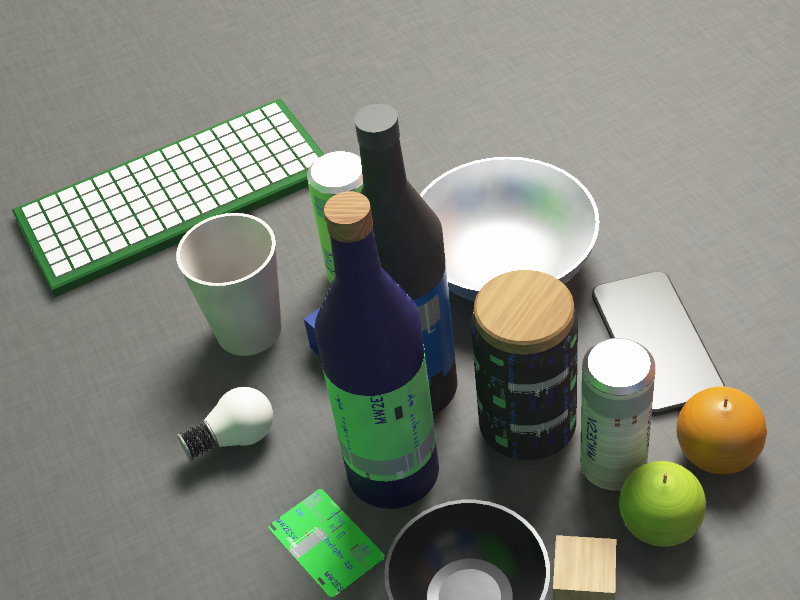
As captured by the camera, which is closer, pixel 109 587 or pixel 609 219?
pixel 109 587

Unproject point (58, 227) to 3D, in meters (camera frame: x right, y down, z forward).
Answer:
(-0.335, -0.071, 1.253)

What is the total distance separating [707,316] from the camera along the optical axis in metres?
1.124

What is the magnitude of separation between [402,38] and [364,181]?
21.83 inches

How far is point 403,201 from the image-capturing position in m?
0.922

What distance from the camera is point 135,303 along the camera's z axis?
1.199 metres

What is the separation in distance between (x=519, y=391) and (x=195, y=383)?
31.6 centimetres

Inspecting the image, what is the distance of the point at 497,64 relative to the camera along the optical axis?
1383 millimetres

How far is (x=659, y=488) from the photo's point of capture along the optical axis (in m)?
0.944

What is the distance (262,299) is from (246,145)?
0.271m

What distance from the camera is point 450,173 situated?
119.4cm

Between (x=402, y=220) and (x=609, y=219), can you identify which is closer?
(x=402, y=220)

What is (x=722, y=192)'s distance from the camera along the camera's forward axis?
1223 mm

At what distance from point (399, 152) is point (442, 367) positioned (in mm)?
221

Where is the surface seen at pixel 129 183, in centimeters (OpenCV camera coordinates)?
(-27.2, -11.7, 128.6)

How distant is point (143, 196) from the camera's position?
4.176ft

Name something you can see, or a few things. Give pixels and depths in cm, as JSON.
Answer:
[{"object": "phone", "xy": [661, 331], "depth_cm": 110.7}, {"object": "can", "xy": [615, 411], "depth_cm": 93.2}]

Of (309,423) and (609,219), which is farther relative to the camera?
(609,219)
